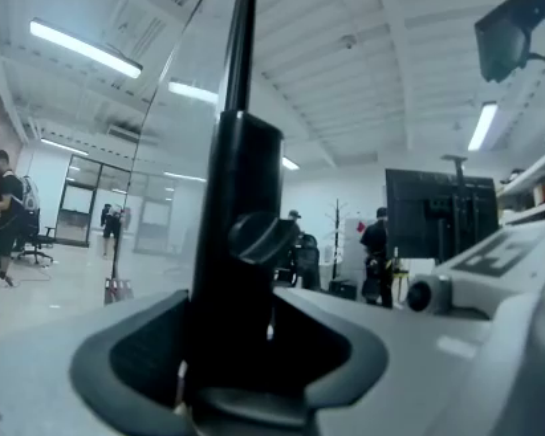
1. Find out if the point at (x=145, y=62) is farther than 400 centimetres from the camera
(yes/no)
No.
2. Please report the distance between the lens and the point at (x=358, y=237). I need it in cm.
About 300.2 centimetres.
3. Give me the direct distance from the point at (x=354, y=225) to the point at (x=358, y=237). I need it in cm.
About 18.5 centimetres, straight-line.
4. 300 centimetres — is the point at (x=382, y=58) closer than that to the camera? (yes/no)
Yes.
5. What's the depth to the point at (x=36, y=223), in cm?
About 180.5 centimetres from the camera.
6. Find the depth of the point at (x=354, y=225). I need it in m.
Around 3.060 metres.
